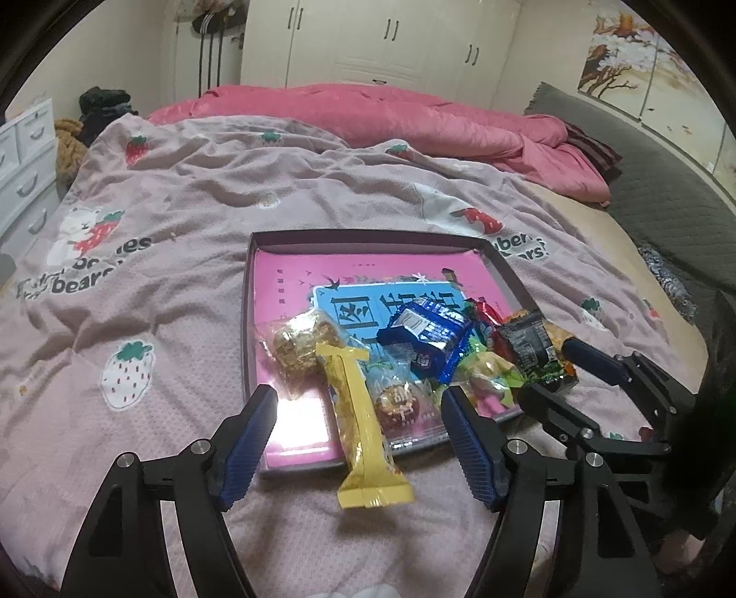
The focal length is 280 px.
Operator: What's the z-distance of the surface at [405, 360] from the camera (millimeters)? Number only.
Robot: 212
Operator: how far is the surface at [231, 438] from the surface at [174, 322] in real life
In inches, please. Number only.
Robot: 7.5
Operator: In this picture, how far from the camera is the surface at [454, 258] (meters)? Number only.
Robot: 0.347
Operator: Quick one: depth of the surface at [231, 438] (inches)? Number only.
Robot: 3.1
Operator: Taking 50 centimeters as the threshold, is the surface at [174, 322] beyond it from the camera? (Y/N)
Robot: N
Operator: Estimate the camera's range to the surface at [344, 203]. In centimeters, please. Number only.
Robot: 37.2
